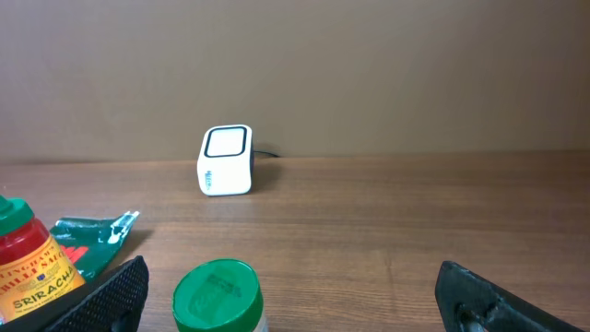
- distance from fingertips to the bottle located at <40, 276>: 24 cm
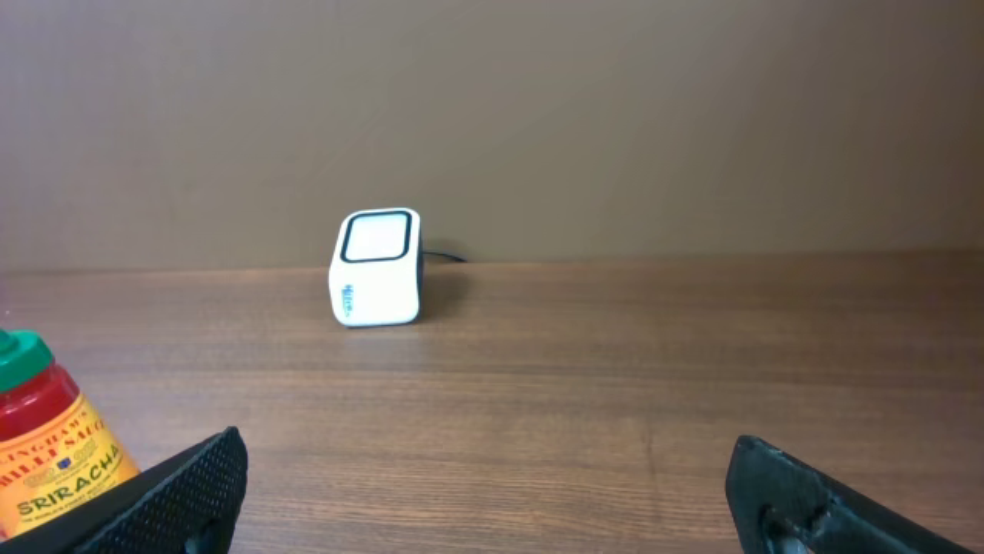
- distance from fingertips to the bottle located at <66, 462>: 24 cm
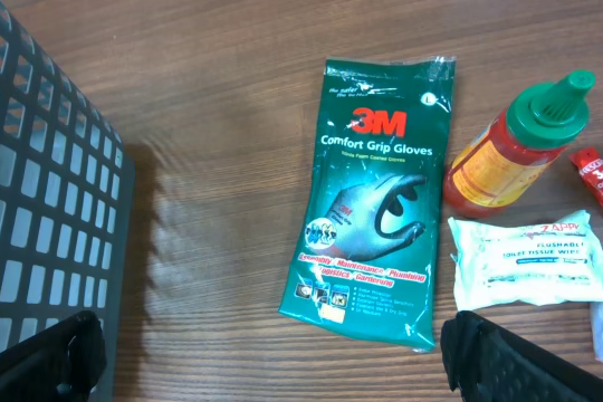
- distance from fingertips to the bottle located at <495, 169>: 24 cm
